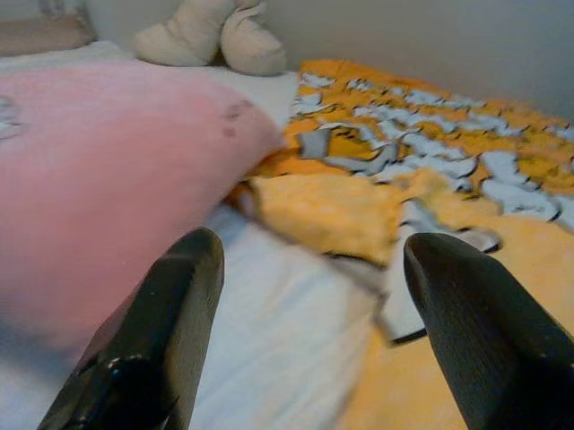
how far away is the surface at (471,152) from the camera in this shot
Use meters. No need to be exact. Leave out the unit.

0.65

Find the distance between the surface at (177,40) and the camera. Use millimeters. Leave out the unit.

1074

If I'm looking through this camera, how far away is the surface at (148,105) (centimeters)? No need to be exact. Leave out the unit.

34

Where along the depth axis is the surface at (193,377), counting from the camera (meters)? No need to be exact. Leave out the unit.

0.07

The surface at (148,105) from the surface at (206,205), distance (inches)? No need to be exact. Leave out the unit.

4

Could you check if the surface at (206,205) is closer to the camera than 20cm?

No

